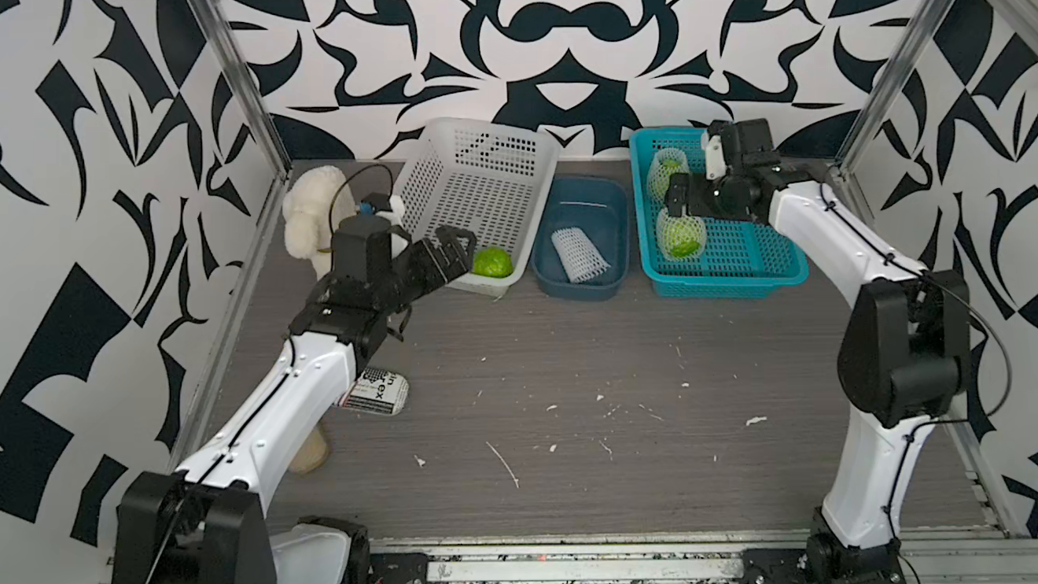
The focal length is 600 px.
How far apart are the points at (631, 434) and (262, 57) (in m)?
0.907
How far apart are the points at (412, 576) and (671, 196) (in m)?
0.620
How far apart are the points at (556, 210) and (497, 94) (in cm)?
25.0
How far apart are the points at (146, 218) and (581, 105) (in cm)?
75.4
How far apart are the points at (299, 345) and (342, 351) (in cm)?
4.1
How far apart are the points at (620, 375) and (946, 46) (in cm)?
78.1
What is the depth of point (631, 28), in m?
1.048
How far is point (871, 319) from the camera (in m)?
0.525
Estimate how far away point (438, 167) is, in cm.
117.1
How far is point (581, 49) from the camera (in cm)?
107.7
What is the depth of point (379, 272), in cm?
66.3
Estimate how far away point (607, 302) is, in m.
1.024
